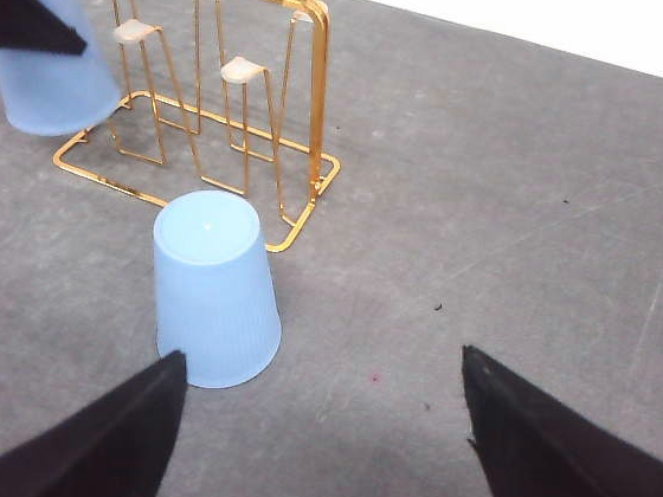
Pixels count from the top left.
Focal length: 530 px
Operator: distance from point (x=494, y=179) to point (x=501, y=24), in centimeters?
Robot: 29 centimeters.
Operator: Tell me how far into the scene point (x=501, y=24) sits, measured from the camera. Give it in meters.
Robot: 0.68 meters.
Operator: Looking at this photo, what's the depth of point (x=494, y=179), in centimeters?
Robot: 50 centimeters.
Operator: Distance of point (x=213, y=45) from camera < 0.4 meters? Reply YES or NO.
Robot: NO.
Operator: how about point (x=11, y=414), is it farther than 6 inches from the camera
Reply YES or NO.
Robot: YES.
